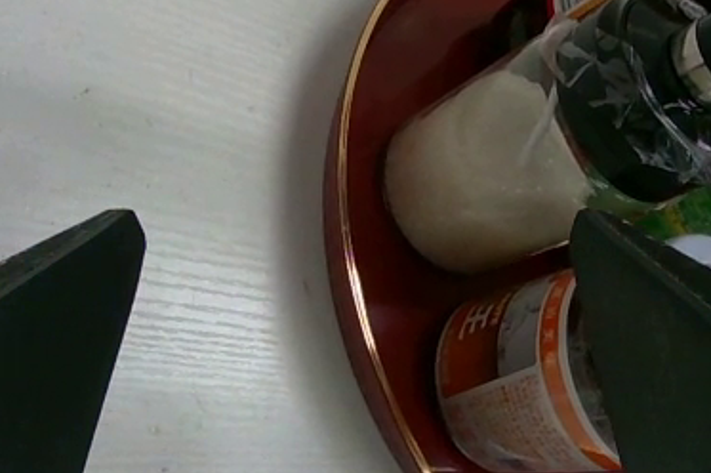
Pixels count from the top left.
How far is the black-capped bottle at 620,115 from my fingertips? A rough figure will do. 81 millimetres.
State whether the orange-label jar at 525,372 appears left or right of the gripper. Right.
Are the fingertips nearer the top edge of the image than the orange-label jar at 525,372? Yes.
